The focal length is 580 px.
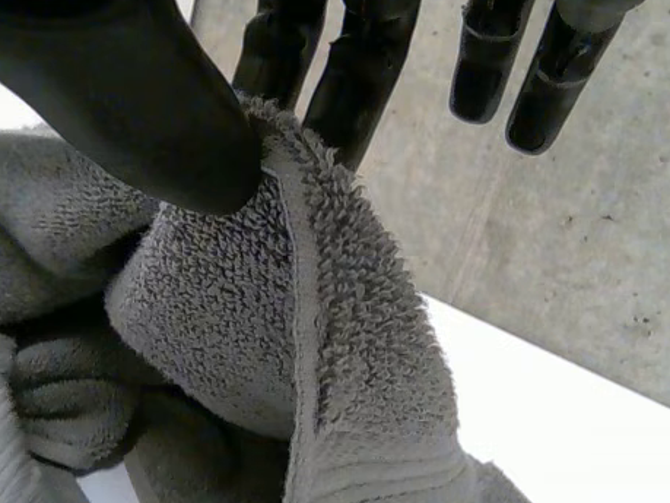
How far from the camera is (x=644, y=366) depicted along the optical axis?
2.088 ft

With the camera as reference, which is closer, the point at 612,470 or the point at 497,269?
the point at 612,470

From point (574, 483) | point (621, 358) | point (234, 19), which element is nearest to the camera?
point (574, 483)

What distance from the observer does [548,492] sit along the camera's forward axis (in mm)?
461

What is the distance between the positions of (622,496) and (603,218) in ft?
0.99

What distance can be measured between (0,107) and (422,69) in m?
0.57

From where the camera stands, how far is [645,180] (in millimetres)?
627

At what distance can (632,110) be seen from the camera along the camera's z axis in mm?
630

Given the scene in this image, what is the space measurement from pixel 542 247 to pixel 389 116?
0.26 metres

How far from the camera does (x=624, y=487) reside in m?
0.48

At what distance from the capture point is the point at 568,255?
67.3 cm

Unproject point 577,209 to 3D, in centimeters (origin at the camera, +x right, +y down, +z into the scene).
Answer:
(27.3, -4.6, 66.5)

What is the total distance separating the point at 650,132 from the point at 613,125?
1.44 inches

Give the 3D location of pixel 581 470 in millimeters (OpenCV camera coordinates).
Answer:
(212, 188, 495)

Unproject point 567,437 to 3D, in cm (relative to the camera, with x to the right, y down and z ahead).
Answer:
(21.4, 17.2, 53.3)

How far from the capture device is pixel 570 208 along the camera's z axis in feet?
2.20

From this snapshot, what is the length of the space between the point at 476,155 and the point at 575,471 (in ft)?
1.26

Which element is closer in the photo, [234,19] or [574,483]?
[574,483]

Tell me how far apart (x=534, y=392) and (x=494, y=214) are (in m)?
0.23

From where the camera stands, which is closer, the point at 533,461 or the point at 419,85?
the point at 533,461

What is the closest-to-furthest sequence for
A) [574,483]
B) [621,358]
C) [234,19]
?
[574,483]
[621,358]
[234,19]

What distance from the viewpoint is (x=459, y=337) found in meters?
0.67

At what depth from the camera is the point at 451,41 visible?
73.1 cm
